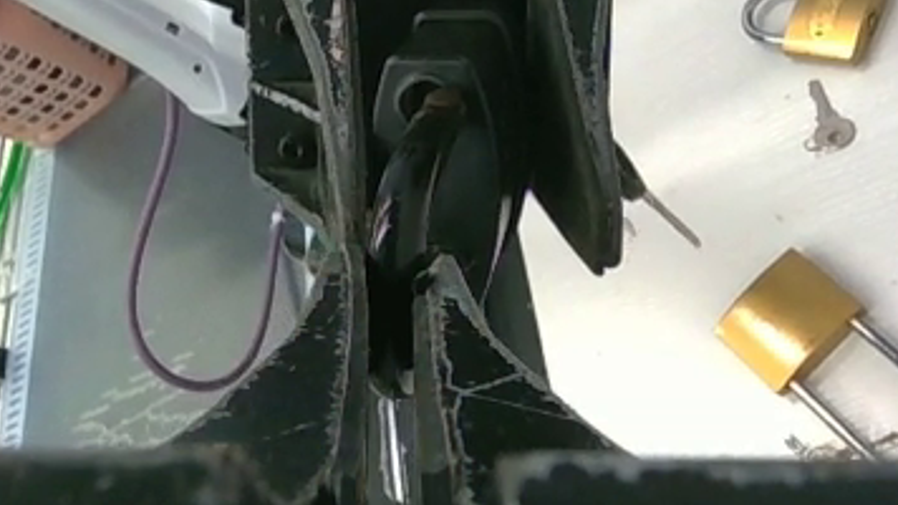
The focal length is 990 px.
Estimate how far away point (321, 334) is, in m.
0.108
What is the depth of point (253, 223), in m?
0.764
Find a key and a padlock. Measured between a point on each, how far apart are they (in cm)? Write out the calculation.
Key: at (833, 132), depth: about 50.0 cm
Padlock: at (833, 16), depth: about 50.9 cm
Gap in the image plane: about 6.1 cm
Depth gap = 50.9 - 50.0 = 0.9 cm
Distance = sqrt(gap in the image plane^2 + depth gap^2) = sqrt(6.1^2 + 0.9^2) = 6.2 cm
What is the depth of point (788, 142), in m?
0.516
